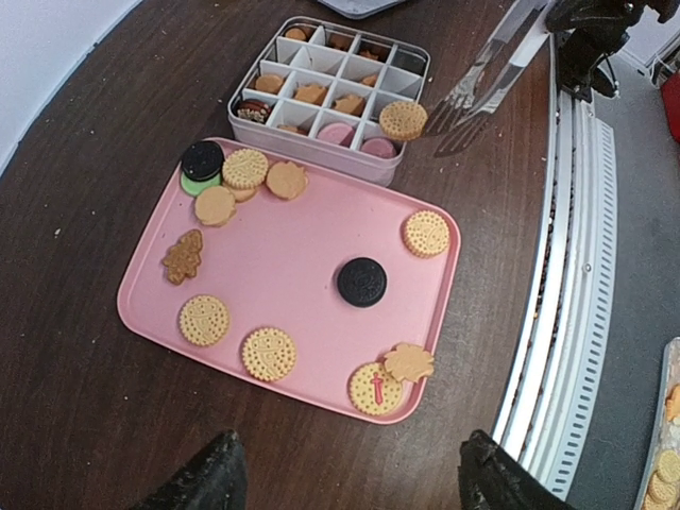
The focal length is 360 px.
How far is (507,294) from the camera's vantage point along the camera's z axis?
0.36 meters

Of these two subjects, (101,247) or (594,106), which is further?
(594,106)

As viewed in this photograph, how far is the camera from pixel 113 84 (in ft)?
1.25

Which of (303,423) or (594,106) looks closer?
(303,423)

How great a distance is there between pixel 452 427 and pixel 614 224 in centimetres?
34.9

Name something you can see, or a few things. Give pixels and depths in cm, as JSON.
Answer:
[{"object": "divided metal box", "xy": [309, 148], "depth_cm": 33.1}, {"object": "round golden cookie", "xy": [404, 119], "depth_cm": 32.1}, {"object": "metal rail", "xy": [568, 267], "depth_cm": 37.3}, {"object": "pink tray", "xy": [287, 256], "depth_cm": 33.9}]

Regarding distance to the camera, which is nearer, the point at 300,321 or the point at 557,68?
the point at 300,321

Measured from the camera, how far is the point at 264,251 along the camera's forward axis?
13.29 inches

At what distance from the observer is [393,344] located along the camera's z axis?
0.33m

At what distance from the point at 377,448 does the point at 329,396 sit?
0.07 metres

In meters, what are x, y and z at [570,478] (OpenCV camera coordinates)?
(0.250, 0.240, 0.304)

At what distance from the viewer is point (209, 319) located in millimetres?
307

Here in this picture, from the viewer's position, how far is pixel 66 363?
0.940ft

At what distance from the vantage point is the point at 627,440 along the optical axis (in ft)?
1.05

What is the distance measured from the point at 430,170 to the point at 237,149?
0.703ft

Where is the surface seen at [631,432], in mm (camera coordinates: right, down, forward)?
(358, 211, 323)

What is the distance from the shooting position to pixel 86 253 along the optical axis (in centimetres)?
32.0

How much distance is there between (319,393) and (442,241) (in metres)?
0.19
